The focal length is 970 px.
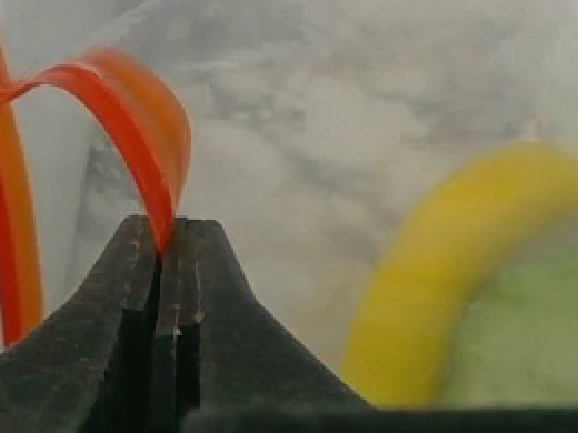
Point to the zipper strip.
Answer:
(123,123)

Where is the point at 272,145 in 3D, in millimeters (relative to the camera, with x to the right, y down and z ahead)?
(-9, -34, 455)

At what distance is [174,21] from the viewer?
50.7cm

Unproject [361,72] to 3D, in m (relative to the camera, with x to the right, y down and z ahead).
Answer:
(0.033, -0.067, 0.443)

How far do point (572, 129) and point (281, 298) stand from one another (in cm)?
14.2

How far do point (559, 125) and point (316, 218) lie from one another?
0.111 m

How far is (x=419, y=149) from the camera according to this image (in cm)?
41.9

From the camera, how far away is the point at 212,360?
3.53 inches

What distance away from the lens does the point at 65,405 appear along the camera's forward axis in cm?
7.7

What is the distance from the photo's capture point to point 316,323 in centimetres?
42.0

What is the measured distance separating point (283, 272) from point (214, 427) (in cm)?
40.0

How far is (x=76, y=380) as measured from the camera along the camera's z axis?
84 mm

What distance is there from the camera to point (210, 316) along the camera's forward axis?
0.332 ft

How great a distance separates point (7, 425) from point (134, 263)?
0.047m

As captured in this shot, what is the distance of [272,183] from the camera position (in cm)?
44.9
